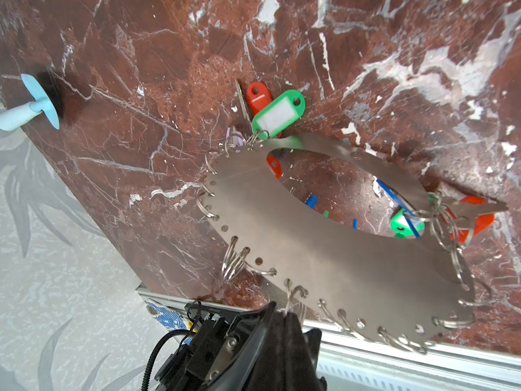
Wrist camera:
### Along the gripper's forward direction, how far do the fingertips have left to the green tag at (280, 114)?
4.7 in more.

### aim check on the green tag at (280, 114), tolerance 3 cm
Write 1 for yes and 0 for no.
0

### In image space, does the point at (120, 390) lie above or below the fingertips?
In the photo, the point at (120, 390) is below the fingertips.

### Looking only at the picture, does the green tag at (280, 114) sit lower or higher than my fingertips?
The green tag at (280, 114) is higher in the picture.

